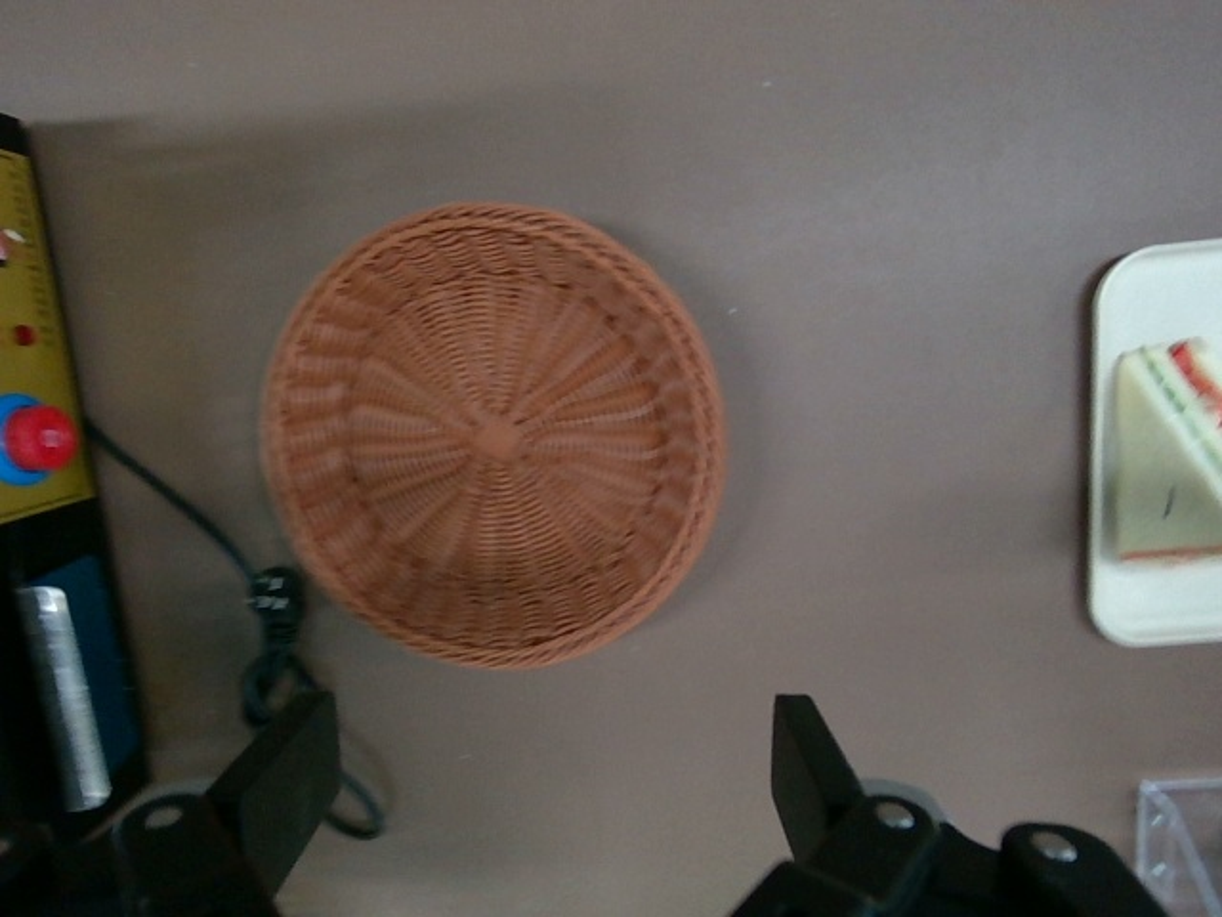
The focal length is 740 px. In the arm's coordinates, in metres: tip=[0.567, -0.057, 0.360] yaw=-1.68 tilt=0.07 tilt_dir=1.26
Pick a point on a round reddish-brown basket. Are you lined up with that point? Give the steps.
Round reddish-brown basket: pixel (493, 430)
Where the gripper would land: (630, 469)
Gap right in the picture ≈ -0.093 m
Gap up in the picture ≈ 0.026 m
Picture right, in the arm's axes = (cos(yaw), sin(yaw)) = (cos(-1.68), sin(-1.68)) = (-0.109, -0.994)
Picture up, in the arm's axes = (-sin(yaw), cos(yaw)) = (0.994, -0.109)
Move = gap right * picture right + gap up * picture up = -0.093 * (-0.109, -0.994) + 0.026 * (0.994, -0.109) = (0.036, 0.090) m
Goal = tip + move = (0.567, -0.057) + (0.036, 0.090) = (0.603, 0.033) m
Distance to move = sqrt(0.036^2 + 0.090^2) = 0.097 m
Lined up (within 0.02 m)? 0.097 >= 0.02, so no
